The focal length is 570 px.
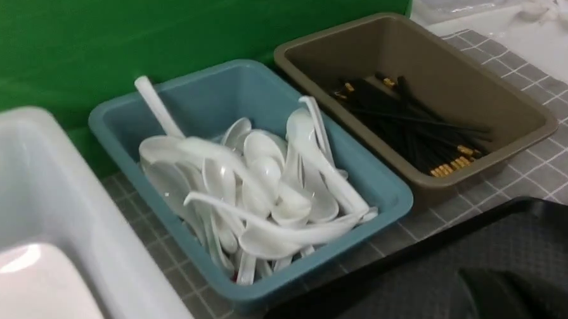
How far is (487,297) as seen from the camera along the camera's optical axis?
0.100 meters

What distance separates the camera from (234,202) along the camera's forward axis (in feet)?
1.884

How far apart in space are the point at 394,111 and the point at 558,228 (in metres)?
0.255

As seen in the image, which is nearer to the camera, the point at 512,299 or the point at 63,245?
the point at 512,299

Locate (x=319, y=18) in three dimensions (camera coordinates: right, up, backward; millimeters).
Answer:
(46, 186, -756)

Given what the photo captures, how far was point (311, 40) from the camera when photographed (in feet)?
2.491

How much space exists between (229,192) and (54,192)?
0.165 meters

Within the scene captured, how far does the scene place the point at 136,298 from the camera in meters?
0.430

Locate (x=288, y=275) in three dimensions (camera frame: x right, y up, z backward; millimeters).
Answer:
(4, -99, -492)

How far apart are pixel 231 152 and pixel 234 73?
0.477ft

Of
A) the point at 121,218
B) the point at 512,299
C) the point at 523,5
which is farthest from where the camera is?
the point at 523,5

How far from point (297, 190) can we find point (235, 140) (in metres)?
0.153

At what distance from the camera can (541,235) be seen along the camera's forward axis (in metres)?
0.645

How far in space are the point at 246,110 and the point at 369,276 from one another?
280 mm

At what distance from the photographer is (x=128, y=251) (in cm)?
42.8

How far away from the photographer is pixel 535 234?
2.120ft

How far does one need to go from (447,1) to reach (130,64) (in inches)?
26.74

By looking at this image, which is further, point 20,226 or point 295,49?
point 295,49

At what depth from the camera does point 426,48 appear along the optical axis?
80.5 cm

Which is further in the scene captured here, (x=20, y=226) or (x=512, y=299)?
(x=20, y=226)

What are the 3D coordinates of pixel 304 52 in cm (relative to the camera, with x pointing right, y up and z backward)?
(2.8, 14.4, -76.7)

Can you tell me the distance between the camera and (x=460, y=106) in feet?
2.568

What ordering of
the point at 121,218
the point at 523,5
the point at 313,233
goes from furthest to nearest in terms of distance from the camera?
1. the point at 523,5
2. the point at 313,233
3. the point at 121,218
